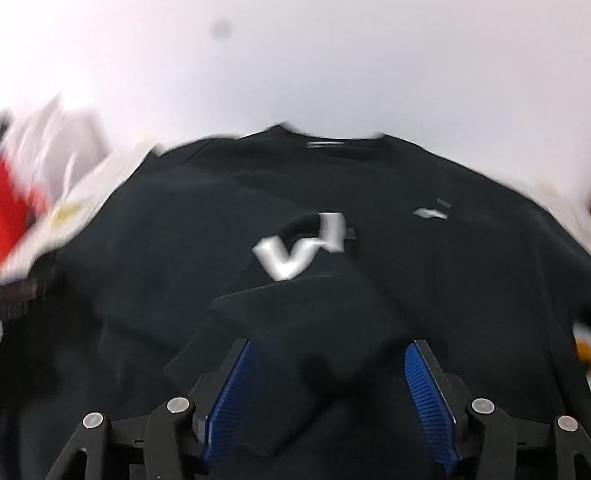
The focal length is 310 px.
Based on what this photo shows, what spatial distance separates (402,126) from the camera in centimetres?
49.9

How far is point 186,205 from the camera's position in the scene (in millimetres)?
323

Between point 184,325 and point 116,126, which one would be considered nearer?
point 184,325

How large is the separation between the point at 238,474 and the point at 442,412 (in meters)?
0.115

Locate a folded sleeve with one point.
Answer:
(309, 326)

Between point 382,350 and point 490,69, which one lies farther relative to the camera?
point 490,69

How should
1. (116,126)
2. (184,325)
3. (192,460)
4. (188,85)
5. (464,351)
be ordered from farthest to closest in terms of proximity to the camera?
(116,126) > (188,85) > (184,325) > (464,351) > (192,460)

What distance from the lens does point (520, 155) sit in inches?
17.83

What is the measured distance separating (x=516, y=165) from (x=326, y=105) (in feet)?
1.238

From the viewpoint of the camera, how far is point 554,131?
398 millimetres

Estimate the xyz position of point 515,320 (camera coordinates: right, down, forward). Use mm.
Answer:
(171, 60, 190)

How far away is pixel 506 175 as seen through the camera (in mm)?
437

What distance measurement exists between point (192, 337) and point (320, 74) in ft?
1.525

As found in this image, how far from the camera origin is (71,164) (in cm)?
55.1

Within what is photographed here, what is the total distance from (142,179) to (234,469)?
0.341 meters

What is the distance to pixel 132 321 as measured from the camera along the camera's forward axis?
0.212 m

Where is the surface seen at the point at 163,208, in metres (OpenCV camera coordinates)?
(-0.146, -0.037, 0.319)

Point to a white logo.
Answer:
(299,251)

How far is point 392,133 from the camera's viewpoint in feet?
1.679
